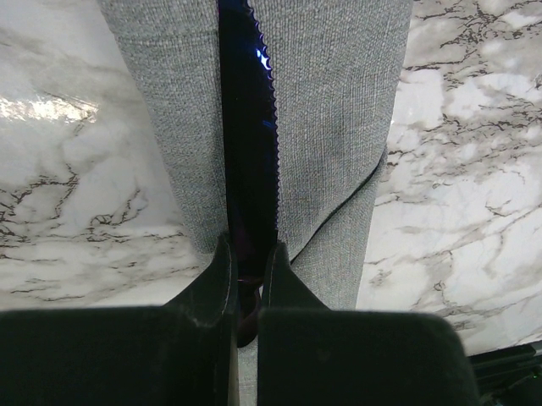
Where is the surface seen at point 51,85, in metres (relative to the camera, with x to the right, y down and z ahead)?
(-0.075, -0.041, 0.111)

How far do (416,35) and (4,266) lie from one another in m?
0.203

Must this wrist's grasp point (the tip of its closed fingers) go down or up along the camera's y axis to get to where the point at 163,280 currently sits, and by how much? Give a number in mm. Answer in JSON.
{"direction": "down", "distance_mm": 20}

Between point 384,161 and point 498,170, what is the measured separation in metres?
0.091

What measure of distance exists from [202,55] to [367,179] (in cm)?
9.0

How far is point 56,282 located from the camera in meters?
0.157

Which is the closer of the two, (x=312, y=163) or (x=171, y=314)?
(x=171, y=314)

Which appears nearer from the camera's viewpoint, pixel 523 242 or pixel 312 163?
pixel 312 163

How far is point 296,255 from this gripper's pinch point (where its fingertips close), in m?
0.024

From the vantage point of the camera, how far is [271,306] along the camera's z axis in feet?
0.245

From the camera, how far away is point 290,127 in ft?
0.410

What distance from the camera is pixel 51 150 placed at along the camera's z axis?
4.83 inches

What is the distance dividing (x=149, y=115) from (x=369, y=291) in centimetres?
18.0

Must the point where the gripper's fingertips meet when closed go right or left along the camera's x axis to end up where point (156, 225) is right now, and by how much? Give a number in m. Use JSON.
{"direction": "left", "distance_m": 0.048}

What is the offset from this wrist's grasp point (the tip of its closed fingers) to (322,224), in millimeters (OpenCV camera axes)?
(30, -10, 9)

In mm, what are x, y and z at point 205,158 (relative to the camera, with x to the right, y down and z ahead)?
(-25, -18, 123)

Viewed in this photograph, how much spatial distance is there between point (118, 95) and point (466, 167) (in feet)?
0.588

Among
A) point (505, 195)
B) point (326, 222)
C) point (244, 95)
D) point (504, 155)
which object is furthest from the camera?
point (505, 195)

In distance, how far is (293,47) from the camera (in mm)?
107

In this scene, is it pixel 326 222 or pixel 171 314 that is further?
pixel 326 222

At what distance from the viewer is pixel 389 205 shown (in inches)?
7.36

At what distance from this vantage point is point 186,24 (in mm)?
96

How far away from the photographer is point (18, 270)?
0.147m

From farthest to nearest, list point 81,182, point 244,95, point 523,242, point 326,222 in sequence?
1. point 523,242
2. point 326,222
3. point 81,182
4. point 244,95

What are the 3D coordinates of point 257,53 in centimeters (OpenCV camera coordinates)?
(-0.5, -4.8, 10.3)

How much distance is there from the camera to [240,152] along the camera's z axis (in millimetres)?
114

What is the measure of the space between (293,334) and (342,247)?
0.469 ft
